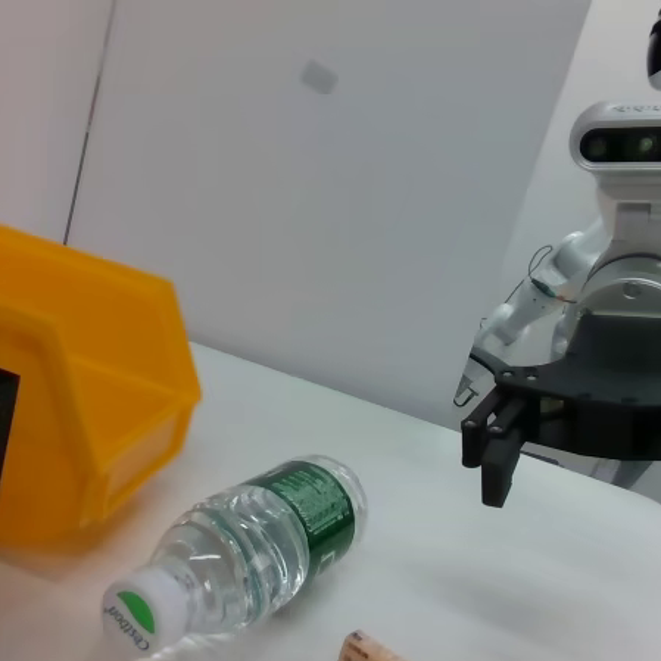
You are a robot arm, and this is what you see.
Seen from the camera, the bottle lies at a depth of 16 inches.
